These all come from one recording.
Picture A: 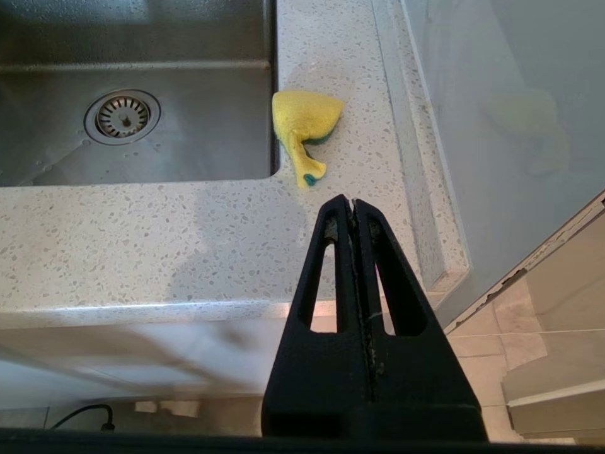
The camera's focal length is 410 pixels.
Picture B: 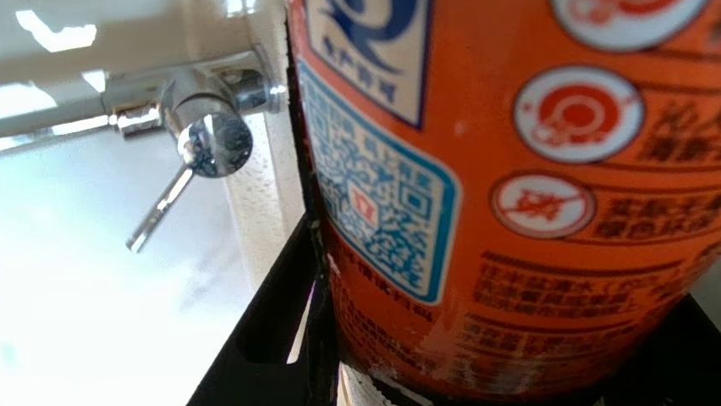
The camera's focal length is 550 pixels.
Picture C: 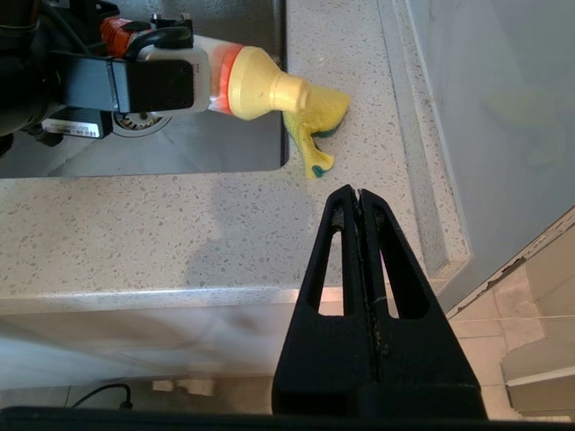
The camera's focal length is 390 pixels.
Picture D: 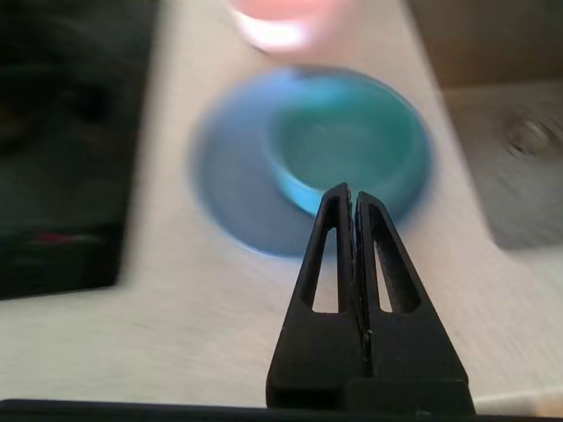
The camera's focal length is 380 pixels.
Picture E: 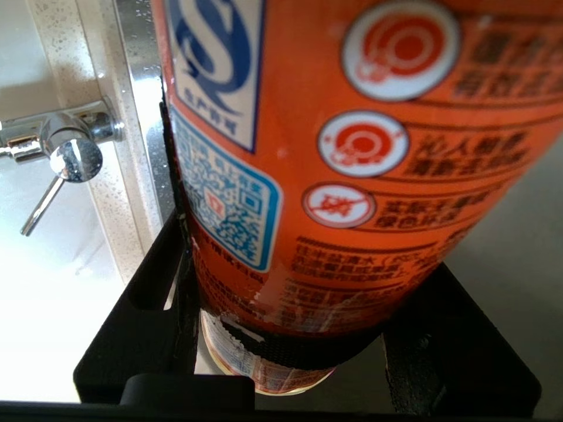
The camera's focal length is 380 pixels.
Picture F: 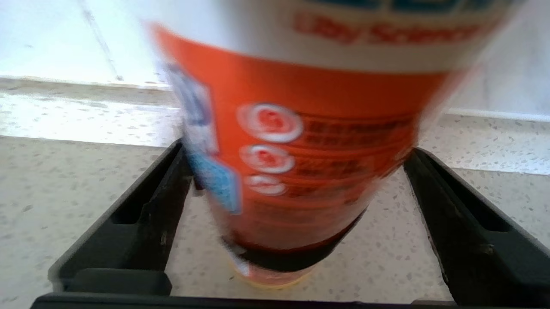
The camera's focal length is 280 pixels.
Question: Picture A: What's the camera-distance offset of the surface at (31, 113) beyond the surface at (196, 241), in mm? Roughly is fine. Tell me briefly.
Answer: Just about 333 mm.

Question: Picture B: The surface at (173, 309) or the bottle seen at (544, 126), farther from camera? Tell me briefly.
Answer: That would be the surface at (173, 309).

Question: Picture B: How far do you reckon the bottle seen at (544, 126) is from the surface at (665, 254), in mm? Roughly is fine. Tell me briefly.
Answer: Roughly 24 mm.

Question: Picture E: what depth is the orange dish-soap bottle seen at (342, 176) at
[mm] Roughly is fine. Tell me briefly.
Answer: I'd say 54 mm.

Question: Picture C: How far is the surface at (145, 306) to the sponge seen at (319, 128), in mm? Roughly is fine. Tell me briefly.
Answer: Roughly 202 mm in a straight line.

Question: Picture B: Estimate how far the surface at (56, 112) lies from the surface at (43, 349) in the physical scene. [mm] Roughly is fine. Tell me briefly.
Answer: It comes to 269 mm.

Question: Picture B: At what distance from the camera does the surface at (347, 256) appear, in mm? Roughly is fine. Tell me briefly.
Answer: It's 77 mm away.

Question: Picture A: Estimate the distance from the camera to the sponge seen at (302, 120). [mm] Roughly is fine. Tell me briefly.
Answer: 325 mm.

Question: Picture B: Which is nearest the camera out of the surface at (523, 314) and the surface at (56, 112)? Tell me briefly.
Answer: That's the surface at (523, 314).

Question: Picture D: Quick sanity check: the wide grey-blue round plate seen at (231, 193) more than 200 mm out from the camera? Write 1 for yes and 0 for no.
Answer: 1

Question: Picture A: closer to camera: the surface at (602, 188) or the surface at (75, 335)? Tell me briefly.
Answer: The surface at (602, 188) is nearer.

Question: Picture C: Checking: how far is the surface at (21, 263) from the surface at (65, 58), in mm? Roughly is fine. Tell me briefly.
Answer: Roughly 166 mm in a straight line.

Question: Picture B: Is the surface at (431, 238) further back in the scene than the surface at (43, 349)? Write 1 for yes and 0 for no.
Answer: 0

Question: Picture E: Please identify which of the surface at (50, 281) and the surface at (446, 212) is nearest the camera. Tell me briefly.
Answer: Going with the surface at (446, 212).

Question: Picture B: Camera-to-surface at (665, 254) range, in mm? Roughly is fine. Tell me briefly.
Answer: It's about 59 mm away.

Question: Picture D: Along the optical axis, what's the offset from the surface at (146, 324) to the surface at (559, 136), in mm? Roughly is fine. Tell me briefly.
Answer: I'd say 330 mm.

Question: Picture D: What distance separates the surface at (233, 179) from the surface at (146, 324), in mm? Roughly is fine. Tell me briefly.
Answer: Roughly 128 mm in a straight line.

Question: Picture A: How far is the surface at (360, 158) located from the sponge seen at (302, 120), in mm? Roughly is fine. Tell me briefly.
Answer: The distance is about 58 mm.

